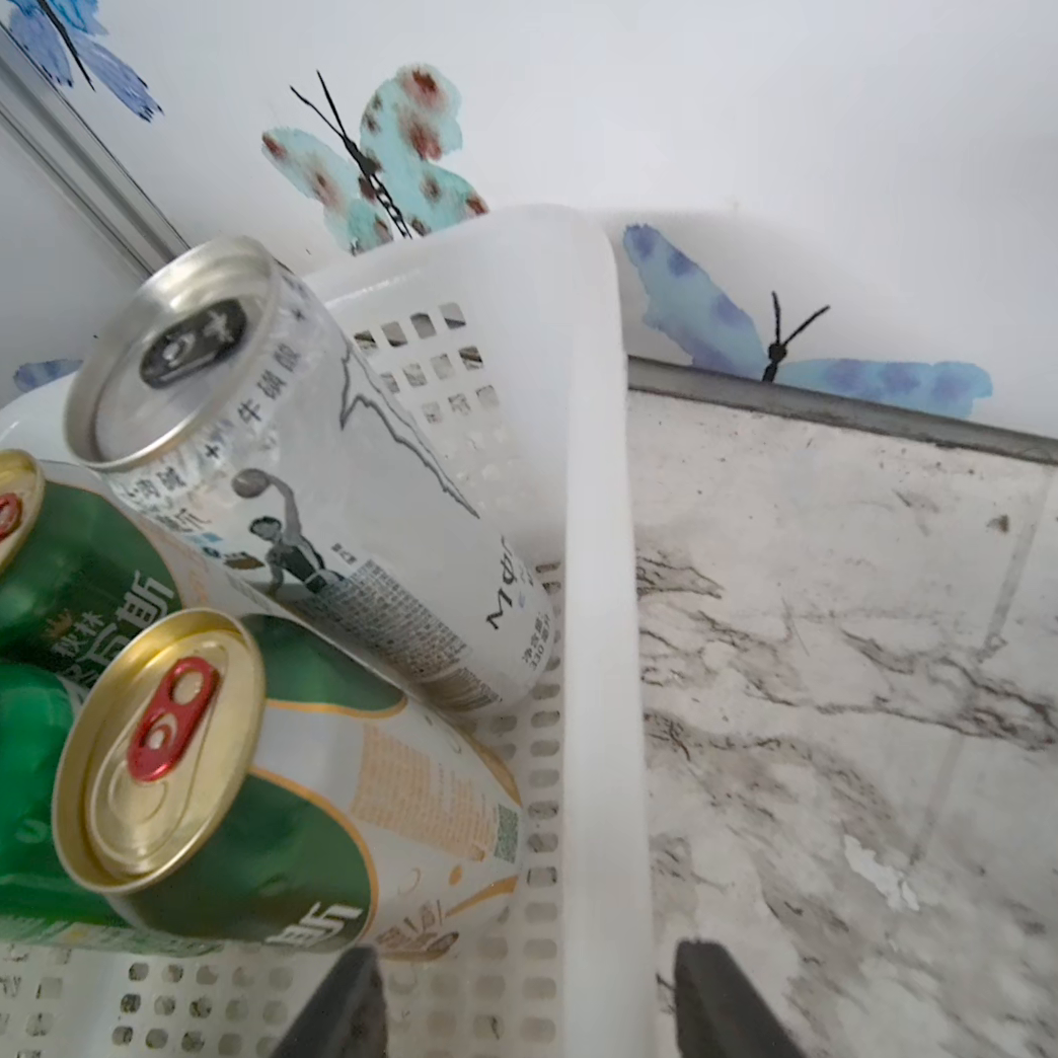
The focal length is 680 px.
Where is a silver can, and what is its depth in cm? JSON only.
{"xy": [235, 424], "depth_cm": 12.4}
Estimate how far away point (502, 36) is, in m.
0.229
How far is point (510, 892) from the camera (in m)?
0.203
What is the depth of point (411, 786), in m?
0.156
